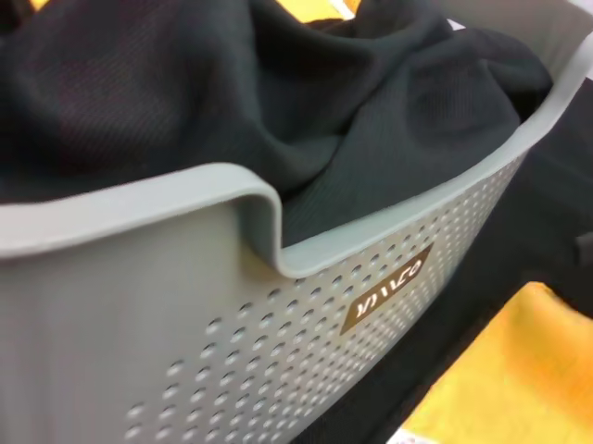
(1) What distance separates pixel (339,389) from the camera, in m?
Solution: 0.275 m
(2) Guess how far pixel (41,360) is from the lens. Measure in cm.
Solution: 9.8 cm
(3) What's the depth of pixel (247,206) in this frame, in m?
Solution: 0.109 m
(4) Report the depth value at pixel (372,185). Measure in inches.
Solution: 6.3 in
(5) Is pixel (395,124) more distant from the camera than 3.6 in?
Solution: yes
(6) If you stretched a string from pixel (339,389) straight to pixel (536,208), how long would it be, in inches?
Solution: 9.2 in
